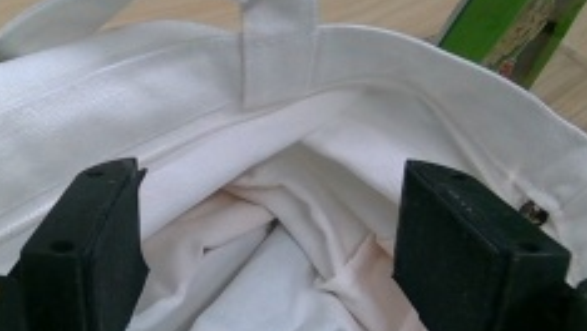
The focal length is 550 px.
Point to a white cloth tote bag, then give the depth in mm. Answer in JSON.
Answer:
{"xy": [269, 327], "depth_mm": 202}

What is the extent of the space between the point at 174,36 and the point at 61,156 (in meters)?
0.05

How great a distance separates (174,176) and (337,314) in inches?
3.39

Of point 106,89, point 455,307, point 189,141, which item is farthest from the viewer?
point 189,141

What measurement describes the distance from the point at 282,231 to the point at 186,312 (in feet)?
0.18

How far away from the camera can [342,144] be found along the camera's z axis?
200 millimetres

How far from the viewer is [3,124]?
5.50 inches

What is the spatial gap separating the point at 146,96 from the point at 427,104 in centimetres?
9.4

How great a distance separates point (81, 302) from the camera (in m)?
0.07

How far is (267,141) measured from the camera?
0.19 m

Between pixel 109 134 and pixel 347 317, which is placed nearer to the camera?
pixel 109 134

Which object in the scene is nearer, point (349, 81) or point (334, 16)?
point (349, 81)

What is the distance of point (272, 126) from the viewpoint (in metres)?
0.19

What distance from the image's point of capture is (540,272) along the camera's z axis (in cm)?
8.2

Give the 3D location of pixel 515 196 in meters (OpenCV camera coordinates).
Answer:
(0.075, 0.011, 0.195)

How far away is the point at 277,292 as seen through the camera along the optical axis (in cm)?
21.1

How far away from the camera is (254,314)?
203 mm

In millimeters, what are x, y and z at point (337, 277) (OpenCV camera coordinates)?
(17, 45, 222)
